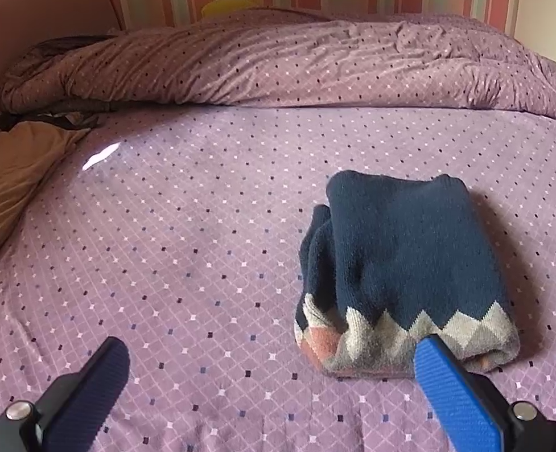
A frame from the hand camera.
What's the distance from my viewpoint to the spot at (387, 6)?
1.461 m.
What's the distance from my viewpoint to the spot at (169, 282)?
0.479 m.
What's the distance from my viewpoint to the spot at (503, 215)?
0.554 m.
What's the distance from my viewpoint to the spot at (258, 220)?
0.576 m.
